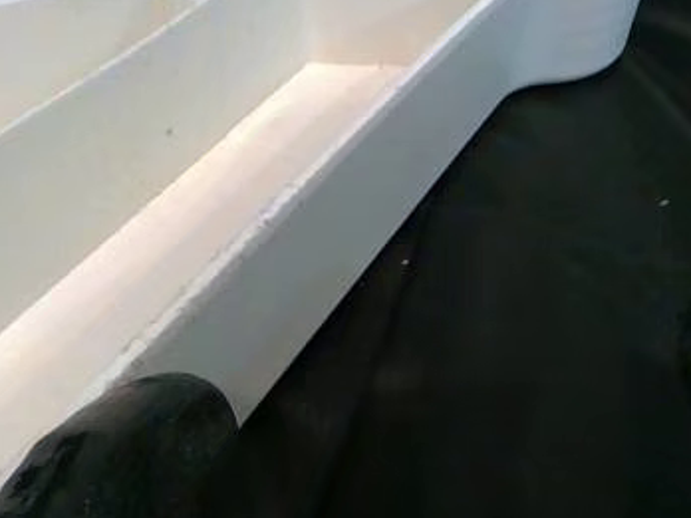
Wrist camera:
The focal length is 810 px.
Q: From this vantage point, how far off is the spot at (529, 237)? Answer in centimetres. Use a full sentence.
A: The distance between the lens and the spot at (529, 237) is 17.6cm.
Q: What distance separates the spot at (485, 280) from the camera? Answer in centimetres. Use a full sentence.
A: Along the camera's viewing axis, the spot at (485, 280) is 16.6cm out.
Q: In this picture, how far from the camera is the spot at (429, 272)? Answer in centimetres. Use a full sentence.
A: The z-distance from the camera to the spot at (429, 272) is 16.6cm.
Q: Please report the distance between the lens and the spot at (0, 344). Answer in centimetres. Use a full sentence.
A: The spot at (0, 344) lies at roughly 15.1cm from the camera.
